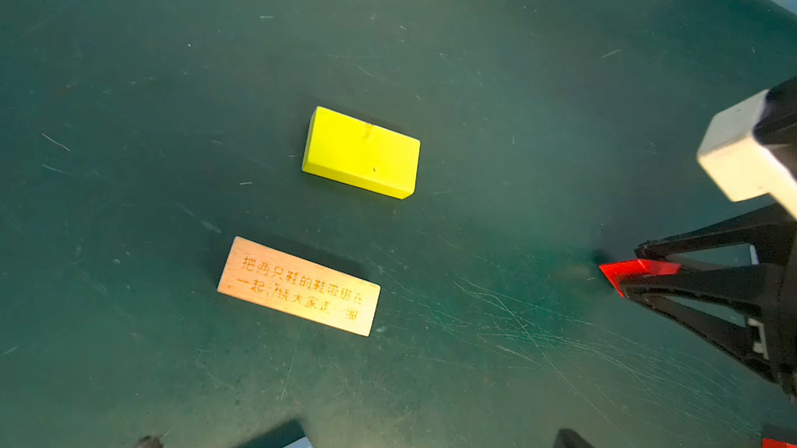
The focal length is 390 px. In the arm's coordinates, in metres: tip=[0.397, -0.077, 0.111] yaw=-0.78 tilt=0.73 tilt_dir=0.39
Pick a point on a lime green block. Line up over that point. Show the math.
Lime green block: pixel (358, 154)
Where the gripper would land: (293, 356)
Gap right in the picture ≈ 0.027 m
Gap up in the picture ≈ 0.092 m
Picture right, in the arm's axes = (cos(yaw), sin(yaw)) = (cos(-0.78), sin(-0.78)) = (0.711, -0.703)
Picture up, in the arm's axes = (-sin(yaw), cos(yaw)) = (0.703, 0.711)
Move = gap right × picture right + gap up × picture up = 0.027 × (0.711, -0.703) + 0.092 × (0.703, 0.711) = (0.084, 0.046) m
New position = tip + move = (0.397, -0.077) + (0.084, 0.046) = (0.481, -0.031) m
Length of the move = √(0.084² + 0.046²) = 0.096 m
Lined up to begin with (within 0.02 m)? 0.096 ≥ 0.02, so no
